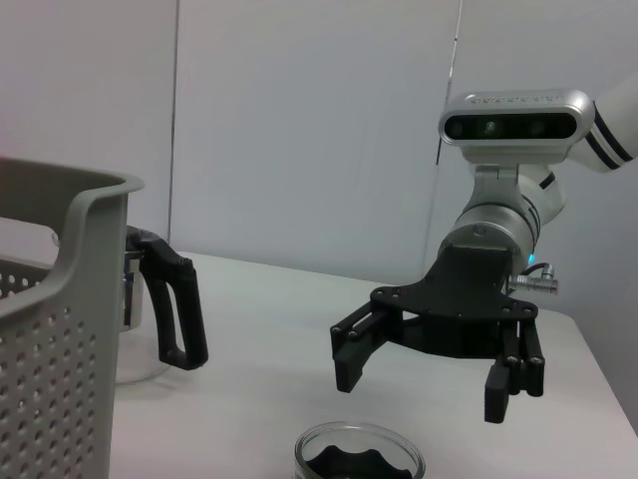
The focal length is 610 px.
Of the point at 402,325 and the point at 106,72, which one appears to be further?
the point at 106,72

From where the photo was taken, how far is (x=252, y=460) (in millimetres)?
409

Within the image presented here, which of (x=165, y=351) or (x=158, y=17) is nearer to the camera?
(x=165, y=351)

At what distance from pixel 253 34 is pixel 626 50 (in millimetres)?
461

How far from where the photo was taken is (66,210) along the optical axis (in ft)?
1.130

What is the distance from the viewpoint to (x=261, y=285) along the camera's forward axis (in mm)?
785

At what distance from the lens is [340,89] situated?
807 mm

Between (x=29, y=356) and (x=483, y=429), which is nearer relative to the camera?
(x=29, y=356)

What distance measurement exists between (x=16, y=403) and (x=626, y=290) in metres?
0.740

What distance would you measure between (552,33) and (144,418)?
2.067 feet

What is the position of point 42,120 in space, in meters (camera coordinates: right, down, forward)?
(-0.264, -0.121, 0.599)

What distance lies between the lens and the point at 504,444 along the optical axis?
18.31 inches

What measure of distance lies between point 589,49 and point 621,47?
0.116ft

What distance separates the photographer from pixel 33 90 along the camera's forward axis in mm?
582

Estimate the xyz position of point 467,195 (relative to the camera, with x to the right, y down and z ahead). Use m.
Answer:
(0.204, -0.064, 0.805)

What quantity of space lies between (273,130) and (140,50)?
0.650 feet

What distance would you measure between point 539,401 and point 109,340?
1.299 ft

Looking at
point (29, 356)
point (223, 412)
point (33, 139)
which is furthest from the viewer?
point (33, 139)

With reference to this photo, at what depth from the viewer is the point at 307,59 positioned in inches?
31.77

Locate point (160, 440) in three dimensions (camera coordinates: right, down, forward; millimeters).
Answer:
(-104, 135, 421)

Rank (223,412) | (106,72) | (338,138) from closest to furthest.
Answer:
(223,412), (106,72), (338,138)

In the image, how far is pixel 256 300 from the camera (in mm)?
725

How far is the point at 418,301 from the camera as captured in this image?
1.134ft
